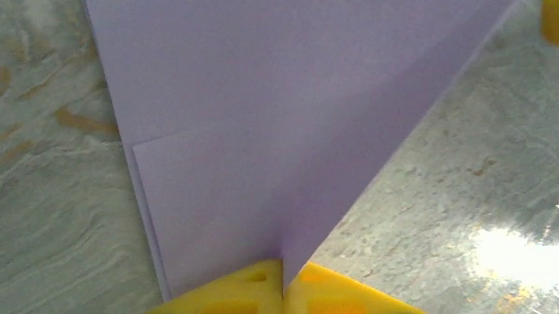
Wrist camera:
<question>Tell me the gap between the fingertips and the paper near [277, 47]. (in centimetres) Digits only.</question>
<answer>5.8</answer>
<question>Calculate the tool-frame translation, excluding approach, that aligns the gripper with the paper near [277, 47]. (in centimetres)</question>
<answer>left: 0.1, then up: 5.3</answer>
